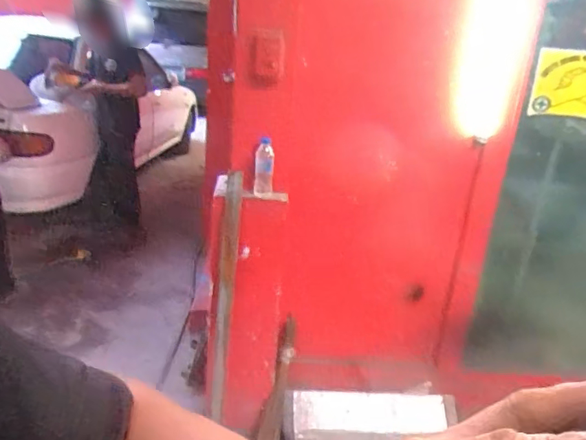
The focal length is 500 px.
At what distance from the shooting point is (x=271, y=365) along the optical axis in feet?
5.87

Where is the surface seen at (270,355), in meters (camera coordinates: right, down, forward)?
(-0.083, 0.487, 1.794)

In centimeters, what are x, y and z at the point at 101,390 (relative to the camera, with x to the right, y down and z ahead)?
(-14.9, 13.3, 38.9)

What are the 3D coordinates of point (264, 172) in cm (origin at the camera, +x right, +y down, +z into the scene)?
(-8.7, -14.4, 150.8)

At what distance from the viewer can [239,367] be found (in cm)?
179.0

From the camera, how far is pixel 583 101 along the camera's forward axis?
1568 millimetres

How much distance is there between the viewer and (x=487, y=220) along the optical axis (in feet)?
5.95

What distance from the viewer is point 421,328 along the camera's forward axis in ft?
6.15

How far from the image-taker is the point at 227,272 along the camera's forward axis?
64.58 inches

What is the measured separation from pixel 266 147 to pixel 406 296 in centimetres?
80.7

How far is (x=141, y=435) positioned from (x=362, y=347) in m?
1.64

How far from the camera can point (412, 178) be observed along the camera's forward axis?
1.84 meters

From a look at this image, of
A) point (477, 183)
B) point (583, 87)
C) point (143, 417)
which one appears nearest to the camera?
point (143, 417)

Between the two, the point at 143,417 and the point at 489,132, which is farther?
the point at 489,132

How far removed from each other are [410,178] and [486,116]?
0.35 m

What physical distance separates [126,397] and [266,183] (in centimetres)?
117.2

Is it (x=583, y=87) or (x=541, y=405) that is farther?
(x=583, y=87)

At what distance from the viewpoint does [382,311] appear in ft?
6.27

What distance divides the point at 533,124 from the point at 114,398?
5.310ft

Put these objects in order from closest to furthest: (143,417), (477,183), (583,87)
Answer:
(143,417) → (583,87) → (477,183)

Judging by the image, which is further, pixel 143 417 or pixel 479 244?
pixel 479 244

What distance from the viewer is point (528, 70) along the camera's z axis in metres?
1.51

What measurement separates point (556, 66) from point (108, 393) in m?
1.55
